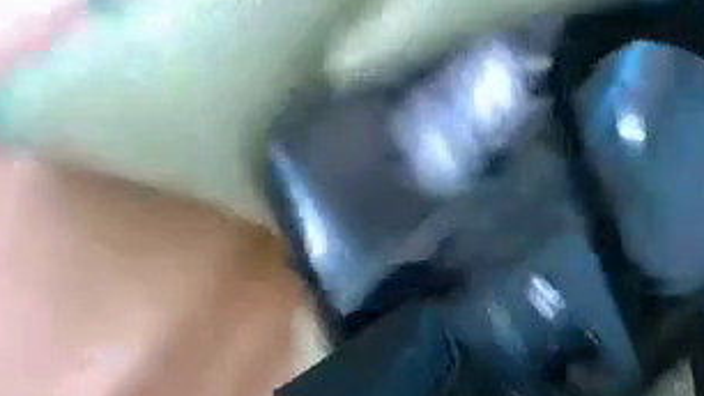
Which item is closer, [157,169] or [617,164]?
[617,164]

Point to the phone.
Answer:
[677,187]

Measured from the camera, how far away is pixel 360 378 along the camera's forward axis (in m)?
0.080

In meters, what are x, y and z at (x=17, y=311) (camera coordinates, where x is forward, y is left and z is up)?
(0.179, 0.072, -0.025)

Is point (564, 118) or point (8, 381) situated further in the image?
point (8, 381)

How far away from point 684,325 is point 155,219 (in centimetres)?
13.0

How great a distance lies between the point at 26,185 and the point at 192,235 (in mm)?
46

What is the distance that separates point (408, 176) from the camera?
12.2 centimetres

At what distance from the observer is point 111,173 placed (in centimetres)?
19.9

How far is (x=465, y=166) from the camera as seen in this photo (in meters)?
0.122

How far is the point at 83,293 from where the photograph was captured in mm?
181

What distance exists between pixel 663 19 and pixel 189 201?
121 mm

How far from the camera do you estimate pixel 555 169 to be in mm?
119

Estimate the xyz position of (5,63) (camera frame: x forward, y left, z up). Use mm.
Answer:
(233, 96, 38)

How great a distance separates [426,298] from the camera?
111 millimetres

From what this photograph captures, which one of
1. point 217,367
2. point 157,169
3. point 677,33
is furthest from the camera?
point 157,169

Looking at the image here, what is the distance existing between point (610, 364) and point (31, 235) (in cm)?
14.2

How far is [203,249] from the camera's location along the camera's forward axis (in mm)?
185
